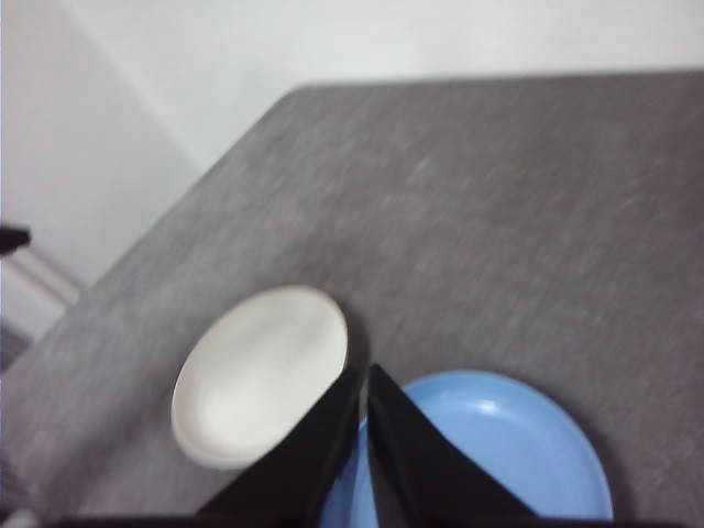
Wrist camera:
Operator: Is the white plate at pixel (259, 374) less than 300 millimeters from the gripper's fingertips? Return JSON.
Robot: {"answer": false}
